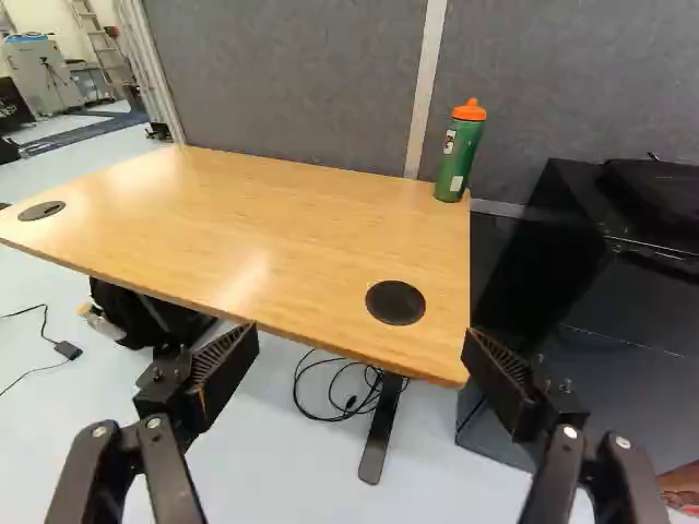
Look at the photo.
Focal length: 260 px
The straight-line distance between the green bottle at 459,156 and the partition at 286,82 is 535 millimetres.
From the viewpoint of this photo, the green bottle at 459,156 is 593 millimetres away.
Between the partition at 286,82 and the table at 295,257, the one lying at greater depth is the partition.
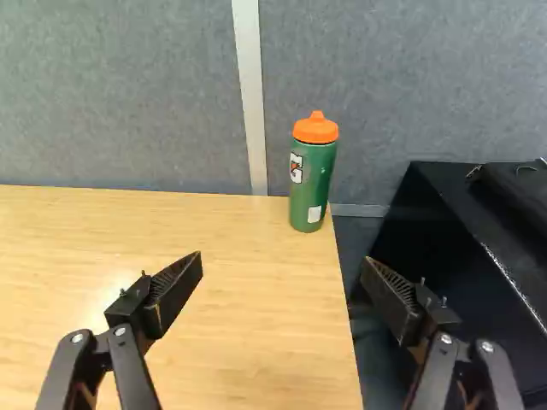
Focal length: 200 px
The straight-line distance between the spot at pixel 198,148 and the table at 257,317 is 383 millimetres.
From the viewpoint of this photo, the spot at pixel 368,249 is 665 millimetres away.
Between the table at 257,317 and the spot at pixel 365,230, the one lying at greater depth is the spot at pixel 365,230.
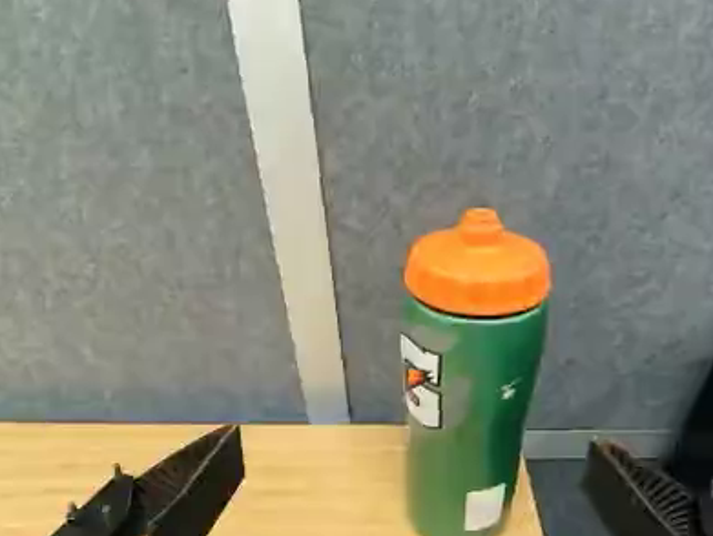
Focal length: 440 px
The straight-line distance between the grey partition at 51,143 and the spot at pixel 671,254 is 455 millimetres.
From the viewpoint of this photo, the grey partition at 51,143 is 338 millimetres away.
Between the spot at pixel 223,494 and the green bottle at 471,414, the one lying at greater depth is the green bottle at 471,414.
